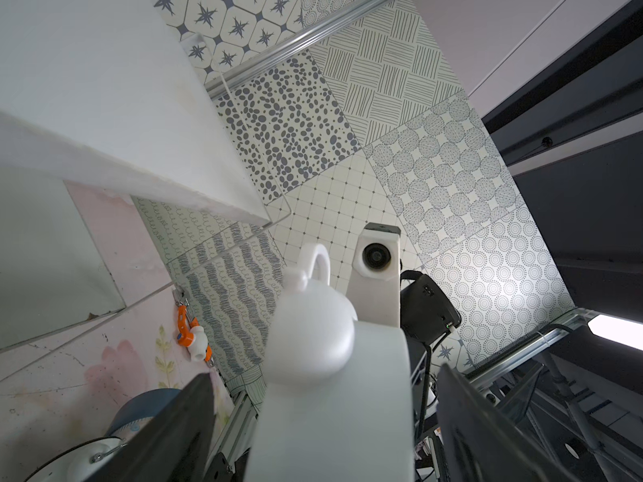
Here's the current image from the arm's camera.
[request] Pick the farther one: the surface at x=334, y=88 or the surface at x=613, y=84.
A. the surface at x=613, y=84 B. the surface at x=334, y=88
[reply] A. the surface at x=613, y=84
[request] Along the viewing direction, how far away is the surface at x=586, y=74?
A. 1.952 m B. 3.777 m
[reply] A. 1.952 m
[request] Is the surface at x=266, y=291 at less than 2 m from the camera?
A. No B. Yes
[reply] B. Yes
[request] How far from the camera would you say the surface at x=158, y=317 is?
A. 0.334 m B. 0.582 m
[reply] B. 0.582 m
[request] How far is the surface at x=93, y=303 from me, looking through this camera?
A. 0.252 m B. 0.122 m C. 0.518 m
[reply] A. 0.252 m
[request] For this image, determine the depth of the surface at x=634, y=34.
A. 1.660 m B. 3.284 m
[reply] A. 1.660 m
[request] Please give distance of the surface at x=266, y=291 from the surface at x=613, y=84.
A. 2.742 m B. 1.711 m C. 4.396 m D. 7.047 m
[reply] A. 2.742 m
